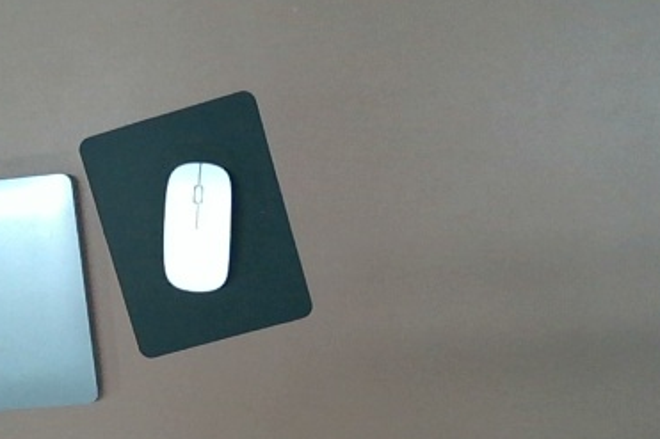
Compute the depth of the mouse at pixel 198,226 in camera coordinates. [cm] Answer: 59.9 cm
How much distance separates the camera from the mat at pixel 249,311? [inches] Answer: 24.7 in
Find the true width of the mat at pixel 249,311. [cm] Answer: 16.2 cm
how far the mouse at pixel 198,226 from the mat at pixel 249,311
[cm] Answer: 9.3 cm
